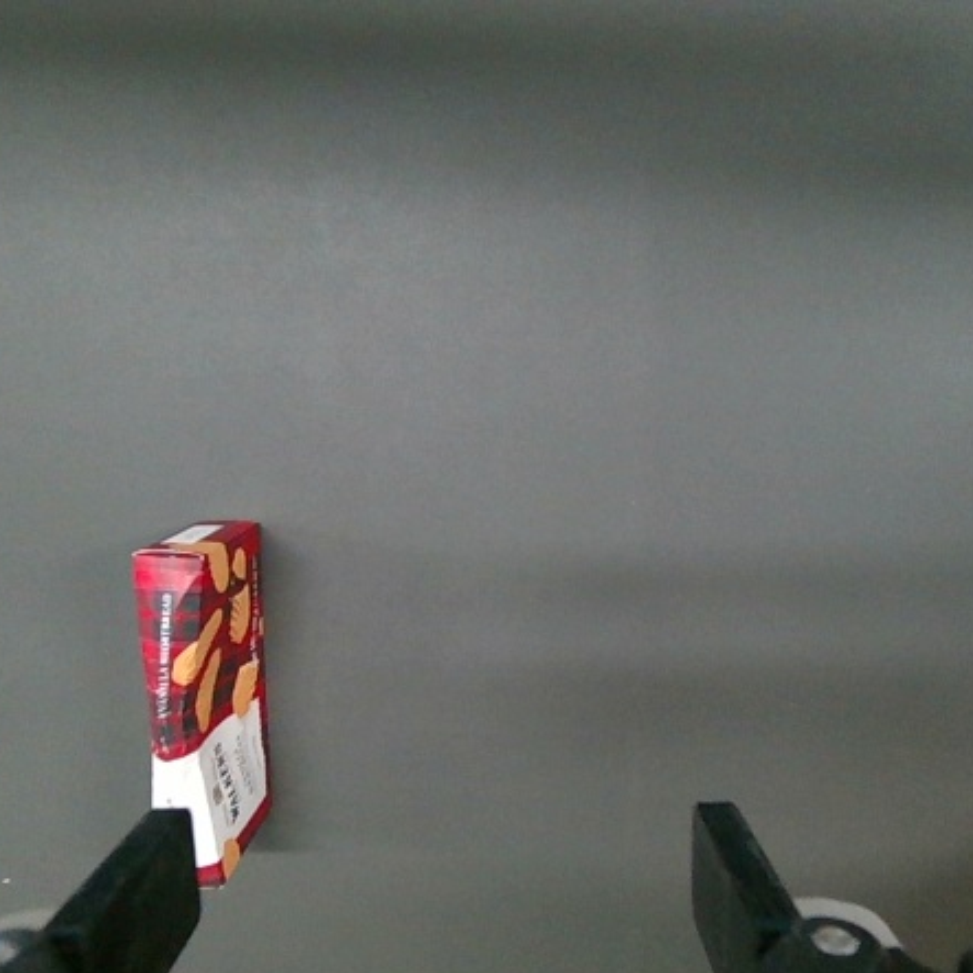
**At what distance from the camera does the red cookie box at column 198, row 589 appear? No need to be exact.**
454 millimetres

